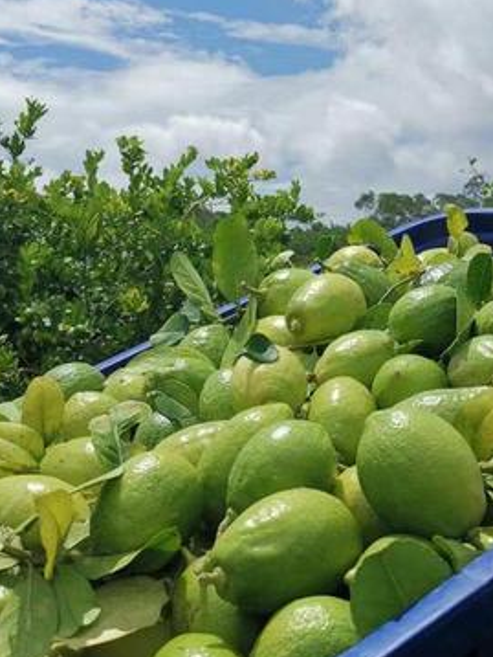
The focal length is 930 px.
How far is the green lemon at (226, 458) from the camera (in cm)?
50.1
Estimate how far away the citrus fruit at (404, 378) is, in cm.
53.2
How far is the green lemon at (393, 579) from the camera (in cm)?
36.5
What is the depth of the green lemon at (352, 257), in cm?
77.9
